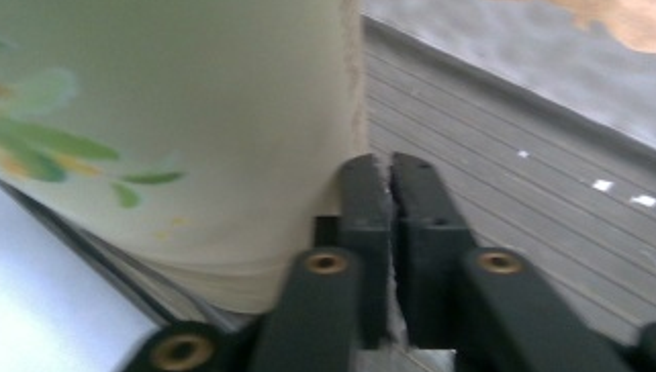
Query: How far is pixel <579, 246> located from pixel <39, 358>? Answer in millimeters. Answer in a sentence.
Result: The straight-line distance between pixel <579, 246> and pixel <39, 358> is 197 millimeters.
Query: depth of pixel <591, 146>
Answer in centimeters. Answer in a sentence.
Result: The distance between the lens and pixel <591, 146> is 17.2 centimeters.
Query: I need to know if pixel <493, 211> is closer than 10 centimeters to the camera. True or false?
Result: false
